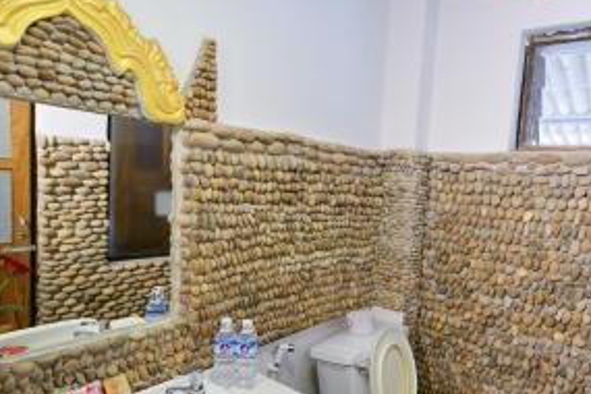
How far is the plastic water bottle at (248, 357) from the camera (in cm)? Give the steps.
Endpoints: (248, 318), (245, 387)
Physical span ≈ 23.8 cm
Span in the image = √((248 - 245)² + (387 - 318)²) = 69 px
Focal length ≈ 430 px
Depth = focal length × physical span / span in the image = 430 × 23.8 / 69 = 148.3 cm
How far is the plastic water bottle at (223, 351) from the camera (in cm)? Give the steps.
Endpoints: (226, 316), (223, 385)
Physical span ≈ 24.2 cm
Span in the image = √((226 - 223)² + (385 - 316)²) = 69 px
Depth = focal length × physical span / span in the image = 430 × 24.2 / 69 = 150.8 cm
